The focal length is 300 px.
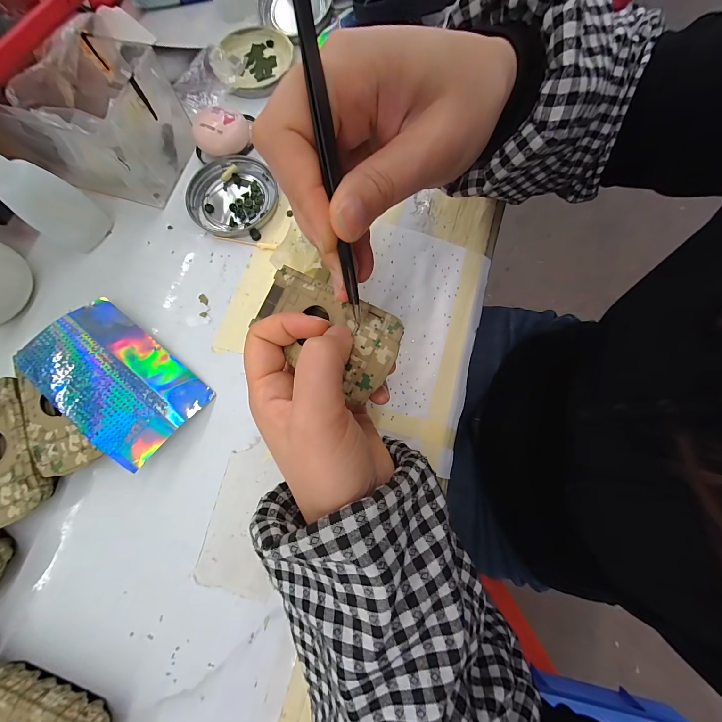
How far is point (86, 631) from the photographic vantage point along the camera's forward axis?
0.672ft

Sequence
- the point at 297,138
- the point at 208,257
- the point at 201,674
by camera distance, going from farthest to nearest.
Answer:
the point at 208,257, the point at 201,674, the point at 297,138

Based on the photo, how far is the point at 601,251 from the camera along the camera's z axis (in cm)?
98.0

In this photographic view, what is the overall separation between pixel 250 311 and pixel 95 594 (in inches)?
8.89

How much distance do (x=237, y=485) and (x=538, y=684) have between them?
48.5cm

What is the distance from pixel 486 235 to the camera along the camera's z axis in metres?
0.262

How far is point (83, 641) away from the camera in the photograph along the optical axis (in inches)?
8.02

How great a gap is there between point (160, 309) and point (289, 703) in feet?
0.975

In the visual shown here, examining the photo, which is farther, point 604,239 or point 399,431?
point 604,239

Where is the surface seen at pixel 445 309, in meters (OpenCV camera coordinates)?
(0.069, -0.042, 0.247)

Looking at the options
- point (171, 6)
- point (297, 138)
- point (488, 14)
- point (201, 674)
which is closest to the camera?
point (297, 138)

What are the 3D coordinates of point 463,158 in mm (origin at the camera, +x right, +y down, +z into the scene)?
(44, -87, 131)

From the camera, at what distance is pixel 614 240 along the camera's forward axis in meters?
0.953

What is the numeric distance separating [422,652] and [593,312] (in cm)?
121.1

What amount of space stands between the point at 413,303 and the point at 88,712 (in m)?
0.339

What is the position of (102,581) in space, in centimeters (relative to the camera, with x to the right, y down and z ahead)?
(-18.0, 15.3, 21.1)

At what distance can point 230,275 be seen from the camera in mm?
261

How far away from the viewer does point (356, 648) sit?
0.125 m

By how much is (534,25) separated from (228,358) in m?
0.268

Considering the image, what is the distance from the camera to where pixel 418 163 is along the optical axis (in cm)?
11.8

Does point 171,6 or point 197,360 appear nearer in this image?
point 197,360

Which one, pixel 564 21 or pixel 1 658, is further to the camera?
pixel 1 658

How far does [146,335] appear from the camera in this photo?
244mm
